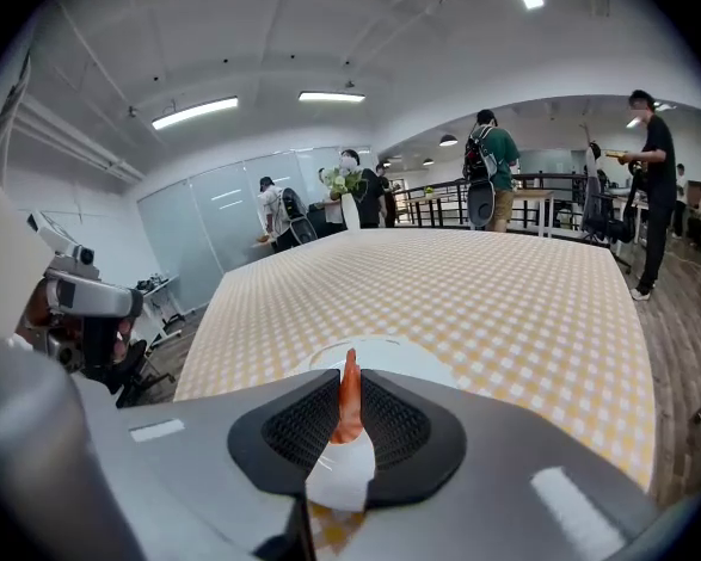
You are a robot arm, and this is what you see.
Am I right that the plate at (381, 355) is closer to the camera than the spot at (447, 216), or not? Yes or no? Yes
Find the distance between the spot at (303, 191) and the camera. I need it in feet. 11.3 feet
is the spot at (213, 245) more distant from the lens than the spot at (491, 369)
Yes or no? Yes
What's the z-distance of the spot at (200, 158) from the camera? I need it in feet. 7.5 feet
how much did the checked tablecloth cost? there's no way to tell its price from the photo.
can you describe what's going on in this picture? a gripper is holding a small orange, pointed object over a table with a yellow and white checked cloth. there's a white vase with greenery at the far end and another robot arm off to the left. several people are standing around in the background of a bright indoor room with frosted glass panels.
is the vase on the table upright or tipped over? it's upright
